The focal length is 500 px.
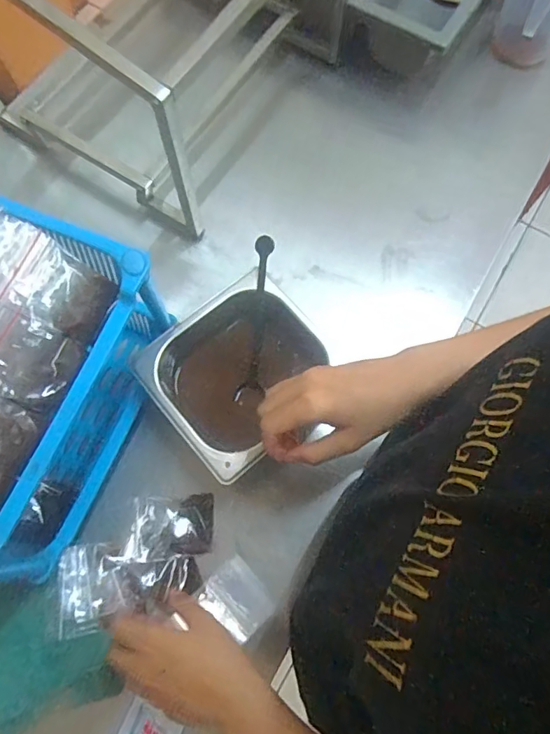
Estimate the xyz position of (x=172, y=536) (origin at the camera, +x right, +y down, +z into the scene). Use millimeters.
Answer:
(-112, 185, 543)

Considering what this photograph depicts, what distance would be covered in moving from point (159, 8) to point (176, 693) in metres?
0.987

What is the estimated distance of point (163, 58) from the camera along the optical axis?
93.6cm

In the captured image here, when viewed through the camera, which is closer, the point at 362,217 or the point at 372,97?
the point at 372,97

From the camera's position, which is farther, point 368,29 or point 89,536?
point 368,29

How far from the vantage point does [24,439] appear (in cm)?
42.4

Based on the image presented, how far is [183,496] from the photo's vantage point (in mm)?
557

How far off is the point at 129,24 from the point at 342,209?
0.545 meters

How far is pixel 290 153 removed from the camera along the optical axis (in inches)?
39.10

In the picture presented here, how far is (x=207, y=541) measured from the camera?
549 mm

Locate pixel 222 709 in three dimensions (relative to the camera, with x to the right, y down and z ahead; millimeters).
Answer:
(-39, 254, 371)

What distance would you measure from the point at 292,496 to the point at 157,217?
1.417ft

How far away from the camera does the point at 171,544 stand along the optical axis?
540mm

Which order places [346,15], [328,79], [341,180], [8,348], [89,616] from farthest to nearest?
[341,180], [328,79], [346,15], [89,616], [8,348]

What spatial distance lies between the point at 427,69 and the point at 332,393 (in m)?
0.709

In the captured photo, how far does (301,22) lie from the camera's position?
0.738 metres

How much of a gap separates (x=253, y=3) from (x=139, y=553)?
761 mm

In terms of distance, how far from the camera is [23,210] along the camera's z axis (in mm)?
442

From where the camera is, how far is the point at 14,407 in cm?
42.7

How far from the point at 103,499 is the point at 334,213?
2.763 ft

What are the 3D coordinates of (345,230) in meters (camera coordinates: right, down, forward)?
(0.169, -0.327, 1.199)

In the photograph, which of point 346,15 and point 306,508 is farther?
point 346,15

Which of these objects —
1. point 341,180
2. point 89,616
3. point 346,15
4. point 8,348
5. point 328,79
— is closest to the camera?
point 8,348
